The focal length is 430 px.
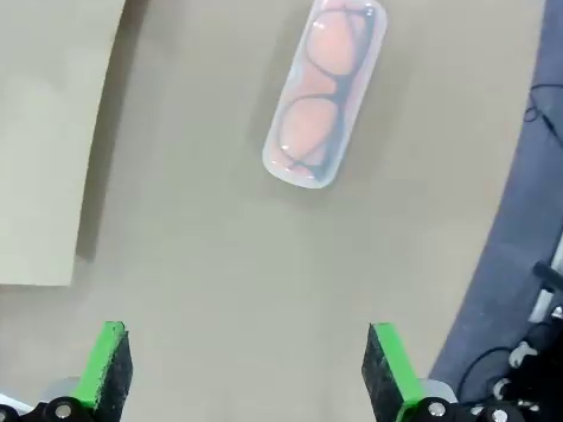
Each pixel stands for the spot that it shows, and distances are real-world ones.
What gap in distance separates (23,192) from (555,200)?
1.38 m

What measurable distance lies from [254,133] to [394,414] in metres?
0.28

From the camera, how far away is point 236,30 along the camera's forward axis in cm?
32.8

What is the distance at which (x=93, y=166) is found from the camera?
1.125 ft

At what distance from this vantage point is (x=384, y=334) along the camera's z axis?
0.12m

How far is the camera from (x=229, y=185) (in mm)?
355

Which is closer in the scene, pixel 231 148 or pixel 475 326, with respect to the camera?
pixel 231 148

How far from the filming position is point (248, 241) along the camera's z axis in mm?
367

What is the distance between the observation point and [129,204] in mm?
353

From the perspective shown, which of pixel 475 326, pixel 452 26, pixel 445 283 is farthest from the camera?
pixel 475 326

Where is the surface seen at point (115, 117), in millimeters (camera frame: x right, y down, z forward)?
(-138, -79, 335)

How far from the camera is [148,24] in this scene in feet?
1.05

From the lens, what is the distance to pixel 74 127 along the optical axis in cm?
29.6

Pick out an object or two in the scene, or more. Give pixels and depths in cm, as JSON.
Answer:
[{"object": "pink case", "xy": [326, 87], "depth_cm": 34.1}]

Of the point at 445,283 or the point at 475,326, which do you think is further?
the point at 475,326

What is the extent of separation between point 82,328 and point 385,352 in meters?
0.35

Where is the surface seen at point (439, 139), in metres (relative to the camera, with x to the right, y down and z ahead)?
(0.139, -0.063, 0.357)

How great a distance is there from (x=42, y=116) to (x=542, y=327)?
151.1 cm
